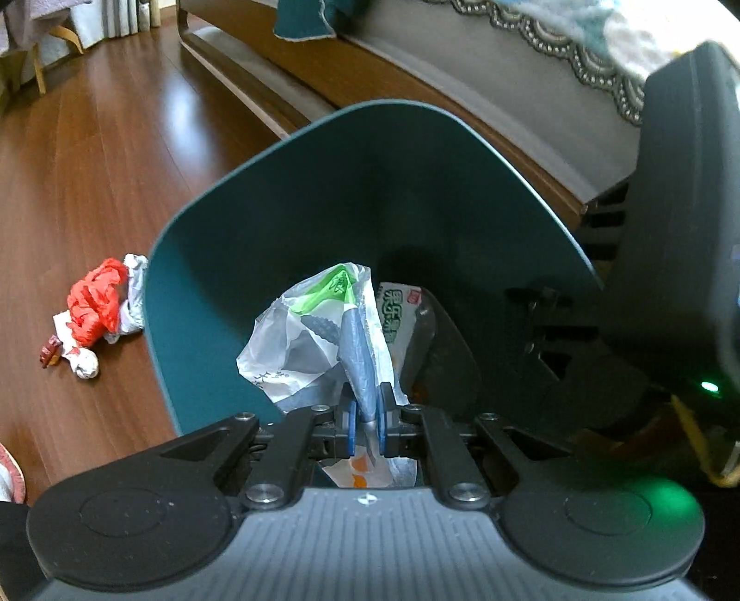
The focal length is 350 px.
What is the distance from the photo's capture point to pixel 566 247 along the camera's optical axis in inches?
5.63

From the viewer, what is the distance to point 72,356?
32.8 centimetres

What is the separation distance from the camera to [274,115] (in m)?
0.618

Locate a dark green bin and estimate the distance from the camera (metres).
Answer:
[416,162], 0.204 metres

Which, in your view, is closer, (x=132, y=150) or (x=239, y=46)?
(x=132, y=150)

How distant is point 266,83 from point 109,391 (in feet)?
2.258

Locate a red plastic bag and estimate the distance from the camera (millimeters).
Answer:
(93, 305), 337 millimeters

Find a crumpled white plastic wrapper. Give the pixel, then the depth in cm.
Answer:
(315, 333), 12.9 cm

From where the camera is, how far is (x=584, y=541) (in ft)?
0.134

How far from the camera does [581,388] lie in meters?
0.109

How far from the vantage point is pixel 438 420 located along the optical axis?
0.095 m

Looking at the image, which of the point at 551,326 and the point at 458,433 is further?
the point at 551,326

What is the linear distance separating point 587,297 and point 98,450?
50.4 cm

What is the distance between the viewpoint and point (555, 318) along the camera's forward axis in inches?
5.50

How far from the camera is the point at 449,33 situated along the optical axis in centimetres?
26.1

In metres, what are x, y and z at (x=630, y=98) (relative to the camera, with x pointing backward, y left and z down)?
(-0.166, -0.192, -0.155)

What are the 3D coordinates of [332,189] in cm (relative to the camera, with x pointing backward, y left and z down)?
(-21.7, 2.4, -7.8)

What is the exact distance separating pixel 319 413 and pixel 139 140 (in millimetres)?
779

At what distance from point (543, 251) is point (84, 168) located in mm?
820

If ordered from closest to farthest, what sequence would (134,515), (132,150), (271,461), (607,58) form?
1. (134,515)
2. (271,461)
3. (607,58)
4. (132,150)
